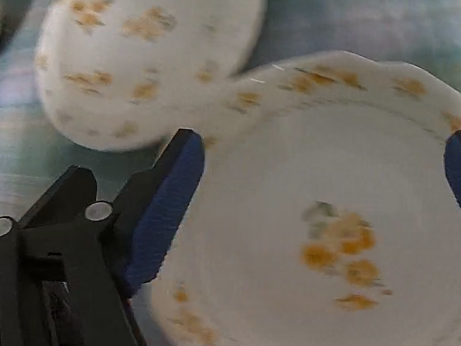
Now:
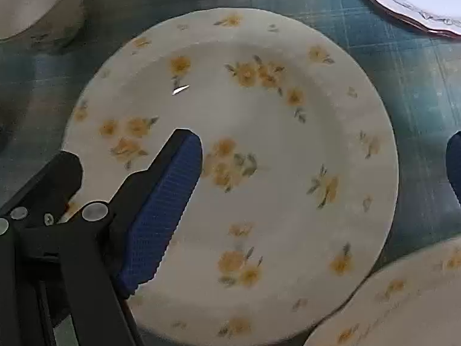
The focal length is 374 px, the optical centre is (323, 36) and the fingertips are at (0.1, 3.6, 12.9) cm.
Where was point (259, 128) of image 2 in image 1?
out of view
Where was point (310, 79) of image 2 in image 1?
out of view
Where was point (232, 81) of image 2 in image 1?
out of view
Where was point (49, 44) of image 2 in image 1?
out of view
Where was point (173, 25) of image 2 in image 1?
out of view
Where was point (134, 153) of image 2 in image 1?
[94, 23]
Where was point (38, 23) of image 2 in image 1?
out of view
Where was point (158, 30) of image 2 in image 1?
out of view
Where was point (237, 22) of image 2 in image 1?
out of view
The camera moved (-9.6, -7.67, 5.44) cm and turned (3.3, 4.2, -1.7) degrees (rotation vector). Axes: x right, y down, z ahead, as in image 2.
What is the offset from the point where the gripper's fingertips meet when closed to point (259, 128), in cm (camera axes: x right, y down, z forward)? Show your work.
Same point in image 1: out of view, so can't triangulate
Depth by eye: about 22.4 cm
Right of the camera: about -3.9 cm
Down from the camera: about 5.7 cm
From the fingertips = (right, down, depth) - fingertips = (-3.9, 5.7, 22.4) - (0.1, 3.6, 12.9) = (-4.0, 2.1, 9.5) cm
Between the fingers? no
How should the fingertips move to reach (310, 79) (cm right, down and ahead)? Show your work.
Same point in image 1: out of view, so can't triangulate
Depth by eye: about 21.9 cm
Right of the camera = (x - centre x) * depth / focal length = (310 - 323) * 21.9 / 374 = -0.8 cm
Down from the camera = (y - centre y) * depth / focal length = (79 - 36) * 21.9 / 374 = 2.5 cm
From the fingertips = (right, down, depth) - fingertips = (-0.8, 2.5, 21.9) - (0.1, 3.6, 12.9) = (-0.9, -1.1, 9.0) cm
Between the fingers? no
